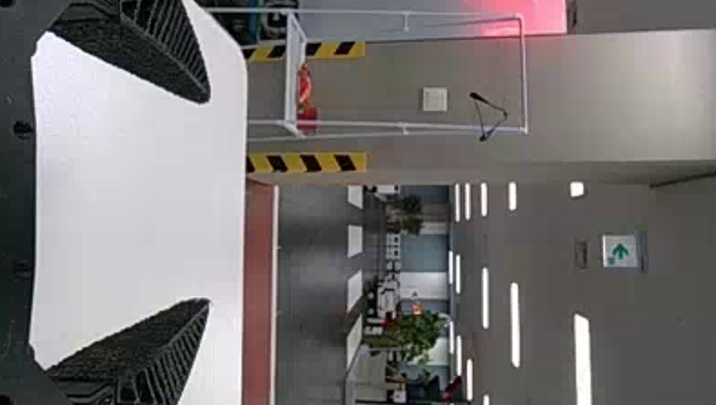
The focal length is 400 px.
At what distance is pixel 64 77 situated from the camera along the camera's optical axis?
264 mm

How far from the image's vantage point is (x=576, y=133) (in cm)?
196.5

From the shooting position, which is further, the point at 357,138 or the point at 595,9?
the point at 595,9

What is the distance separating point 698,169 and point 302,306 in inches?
129.06

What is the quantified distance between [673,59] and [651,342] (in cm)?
190.8

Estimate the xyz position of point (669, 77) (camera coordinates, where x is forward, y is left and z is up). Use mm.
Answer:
(1934, -1575, 634)

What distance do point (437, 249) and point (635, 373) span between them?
923.8cm

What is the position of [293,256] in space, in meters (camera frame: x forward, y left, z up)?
(3.685, 0.600, -0.508)

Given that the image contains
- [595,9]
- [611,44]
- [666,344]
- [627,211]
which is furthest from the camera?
[595,9]

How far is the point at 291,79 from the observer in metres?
1.88

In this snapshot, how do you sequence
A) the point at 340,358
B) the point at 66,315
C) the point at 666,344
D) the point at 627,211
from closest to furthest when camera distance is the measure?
the point at 66,315 → the point at 666,344 → the point at 627,211 → the point at 340,358

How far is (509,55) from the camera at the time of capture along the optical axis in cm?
205.5

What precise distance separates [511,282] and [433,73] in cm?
526.5

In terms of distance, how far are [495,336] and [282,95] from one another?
23.409ft

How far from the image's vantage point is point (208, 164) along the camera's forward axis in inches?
17.48

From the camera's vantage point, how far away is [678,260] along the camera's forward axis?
2.40 m

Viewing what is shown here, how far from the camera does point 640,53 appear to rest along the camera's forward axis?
6.458ft

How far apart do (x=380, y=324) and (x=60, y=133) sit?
379.90 inches

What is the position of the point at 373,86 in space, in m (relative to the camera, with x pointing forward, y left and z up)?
(2.137, -0.084, 0.633)

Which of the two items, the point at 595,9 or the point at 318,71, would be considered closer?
the point at 318,71

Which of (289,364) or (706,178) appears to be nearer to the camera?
(706,178)

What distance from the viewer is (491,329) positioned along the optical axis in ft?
26.16

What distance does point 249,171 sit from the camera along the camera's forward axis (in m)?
2.24
